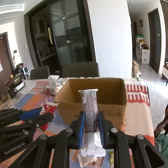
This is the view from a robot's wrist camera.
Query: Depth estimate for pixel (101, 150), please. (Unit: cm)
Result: 8.6cm.
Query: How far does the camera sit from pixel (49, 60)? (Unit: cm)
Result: 244.6cm.
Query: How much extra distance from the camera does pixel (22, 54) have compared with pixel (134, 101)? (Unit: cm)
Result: 147.3cm.
